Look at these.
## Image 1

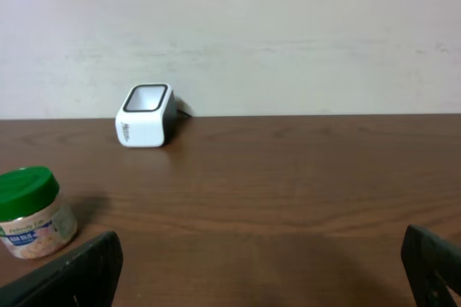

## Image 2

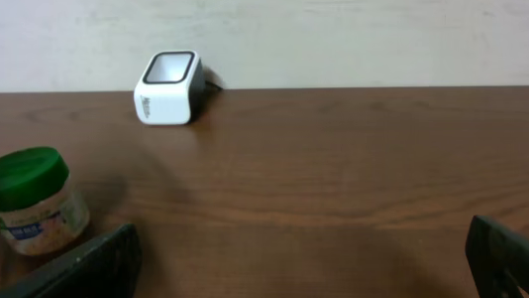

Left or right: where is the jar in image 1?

left

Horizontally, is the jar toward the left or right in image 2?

left

